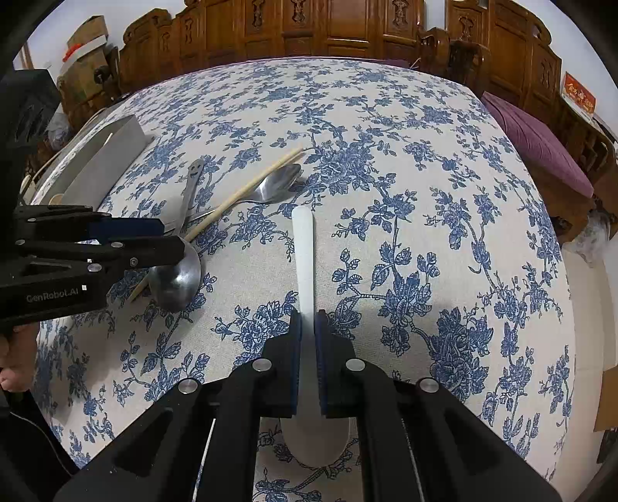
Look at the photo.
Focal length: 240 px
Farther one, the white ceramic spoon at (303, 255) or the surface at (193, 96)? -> the surface at (193, 96)
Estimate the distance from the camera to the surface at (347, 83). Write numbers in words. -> thirty-one centimetres
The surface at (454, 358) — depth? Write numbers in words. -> eleven centimetres
